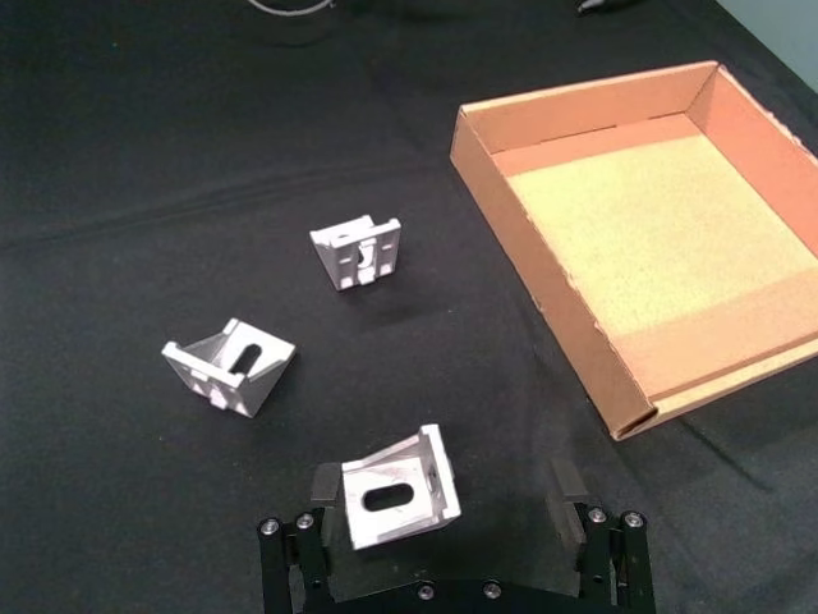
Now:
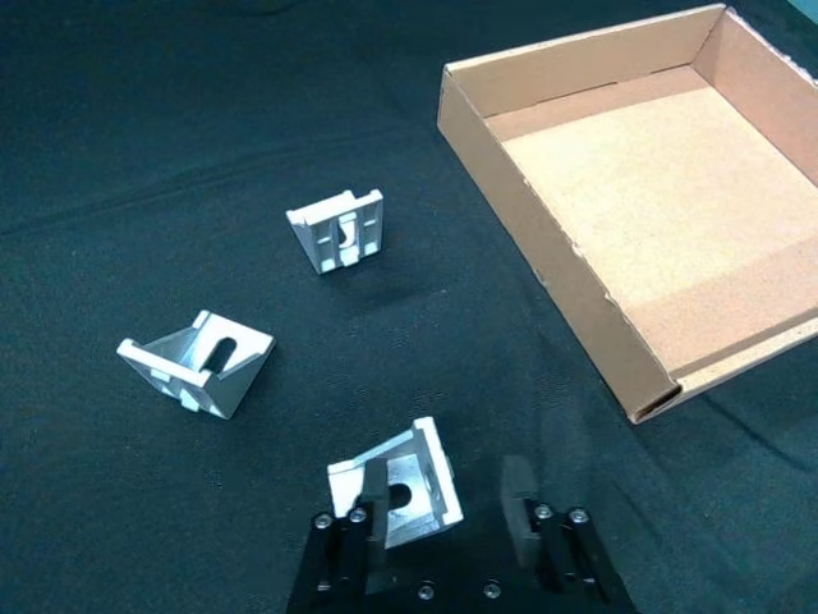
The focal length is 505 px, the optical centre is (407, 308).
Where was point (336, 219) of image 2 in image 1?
[358, 243]
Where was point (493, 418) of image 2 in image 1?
[490, 429]
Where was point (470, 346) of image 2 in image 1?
[472, 362]
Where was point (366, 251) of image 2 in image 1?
[381, 271]
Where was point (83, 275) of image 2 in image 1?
[123, 280]
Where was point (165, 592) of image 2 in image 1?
[192, 569]
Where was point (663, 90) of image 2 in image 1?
[659, 135]
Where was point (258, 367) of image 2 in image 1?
[280, 372]
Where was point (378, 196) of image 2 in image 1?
[397, 225]
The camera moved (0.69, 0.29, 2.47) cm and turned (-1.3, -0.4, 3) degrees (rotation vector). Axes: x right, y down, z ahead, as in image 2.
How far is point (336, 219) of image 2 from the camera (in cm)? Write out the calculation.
In image 1: (358, 243)
Lens distortion: small
With the camera's turn undone = (358, 243) rotated by (1.3, 0.4, -3) degrees = (358, 234)
Parallax in x = 358 - 336 = 22 px
Pixels from centre = 358 - 407 = -49 px
Depth = (focal length * move right - pixels from centre * move ahead) / parallax = (505 * 0.69 - (-49) * 2.47) / 22 = (348.45 - (-121.03)) / 22 = 469.48 / 22 = 21.3 cm
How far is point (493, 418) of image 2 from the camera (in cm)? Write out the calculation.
In image 1: (490, 429)
Lens distortion: small
With the camera's turn undone = (490, 429) rotated by (1.3, 0.4, -3) degrees = (499, 413)
Parallax in x = 499 - 493 = 6 px, too small to triangulate
Depth by eye: about 21.6 cm
